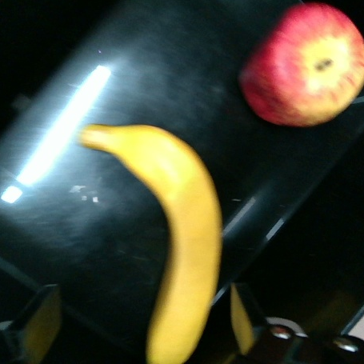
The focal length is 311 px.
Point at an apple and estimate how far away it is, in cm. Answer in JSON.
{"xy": [304, 64], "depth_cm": 17.0}
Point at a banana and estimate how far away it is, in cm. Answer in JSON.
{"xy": [181, 228], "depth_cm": 18.4}
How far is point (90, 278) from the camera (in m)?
0.238
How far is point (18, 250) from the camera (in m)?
0.227
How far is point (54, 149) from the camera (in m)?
0.221
